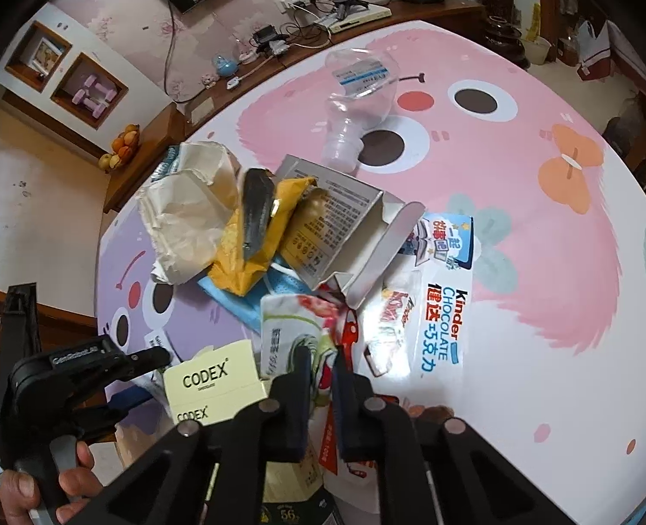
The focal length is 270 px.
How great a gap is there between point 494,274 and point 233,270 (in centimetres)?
15.3

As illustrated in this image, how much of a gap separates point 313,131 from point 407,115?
0.086m

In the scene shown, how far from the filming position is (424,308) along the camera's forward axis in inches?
4.73

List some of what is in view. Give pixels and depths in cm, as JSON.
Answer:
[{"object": "green-white packet", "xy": [293, 333], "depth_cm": 12.8}]

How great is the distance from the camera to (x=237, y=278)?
142mm

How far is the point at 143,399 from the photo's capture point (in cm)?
17.2

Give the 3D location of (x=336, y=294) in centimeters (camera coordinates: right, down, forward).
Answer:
(0.7, 1.6, 12.9)

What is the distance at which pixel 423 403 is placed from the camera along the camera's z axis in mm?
104

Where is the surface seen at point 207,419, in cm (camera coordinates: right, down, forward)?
(-7.4, 9.9, 13.5)

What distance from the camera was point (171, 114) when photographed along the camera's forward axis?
884 mm

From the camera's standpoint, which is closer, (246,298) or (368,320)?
(368,320)

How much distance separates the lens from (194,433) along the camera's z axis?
0.058 m

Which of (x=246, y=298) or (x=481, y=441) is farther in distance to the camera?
(x=246, y=298)

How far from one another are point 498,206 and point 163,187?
0.726 ft

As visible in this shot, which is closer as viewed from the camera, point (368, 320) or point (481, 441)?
point (481, 441)

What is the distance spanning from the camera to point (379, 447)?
0.060 meters

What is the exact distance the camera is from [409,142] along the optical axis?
0.181m

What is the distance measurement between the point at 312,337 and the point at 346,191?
0.076 m
